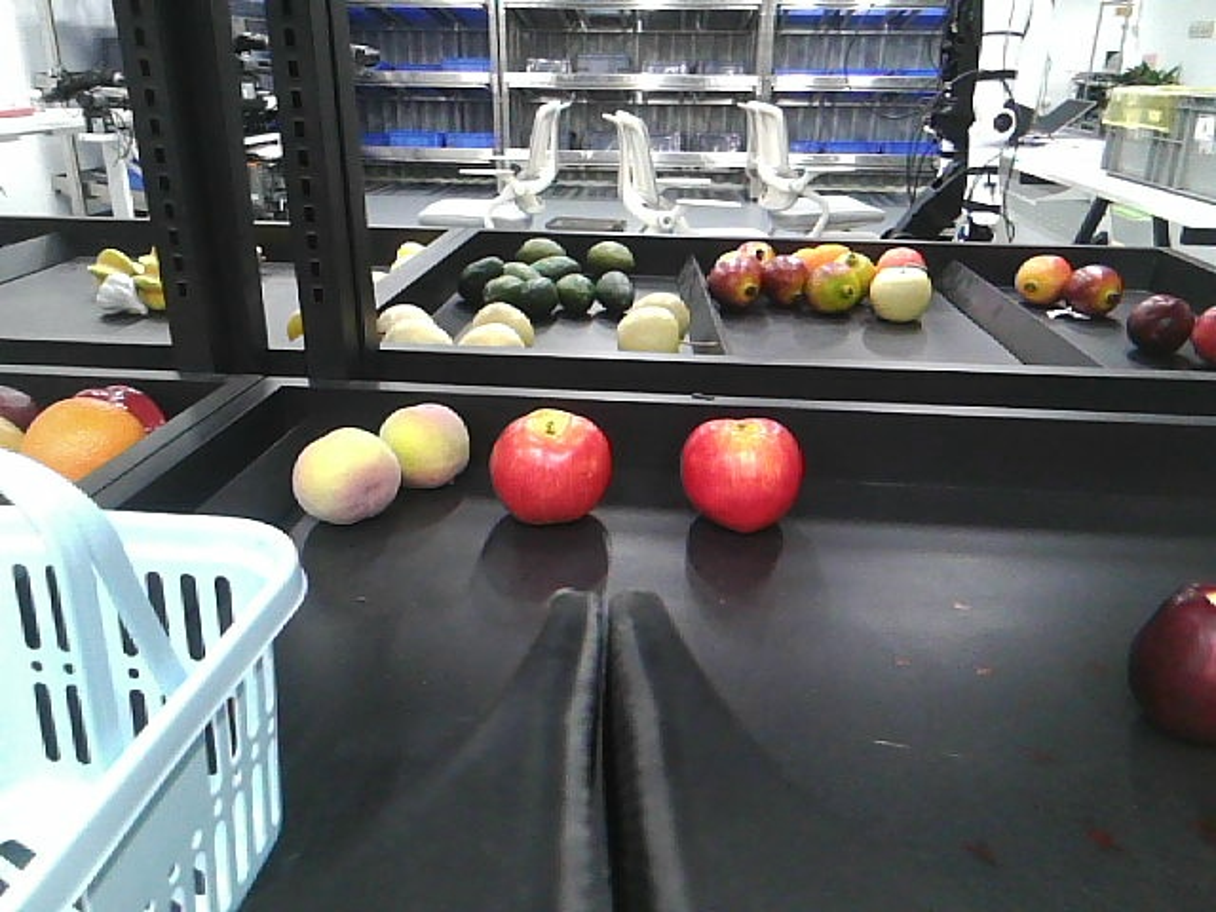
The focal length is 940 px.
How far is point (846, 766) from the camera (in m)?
0.505
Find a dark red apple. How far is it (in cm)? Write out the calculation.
Location: (1171, 664)
Endpoints: (1172, 595), (1172, 732)
Apparent size = 732 - 595 = 137 px
Real size ≈ 7.4 cm
Depth = focal length × real size / apparent size = 940 × 7.4 / 137 = 50.8 cm
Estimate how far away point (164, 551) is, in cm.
43.6
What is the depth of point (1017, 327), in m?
1.230
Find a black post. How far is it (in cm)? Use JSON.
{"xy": [179, 61], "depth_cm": 83.0}
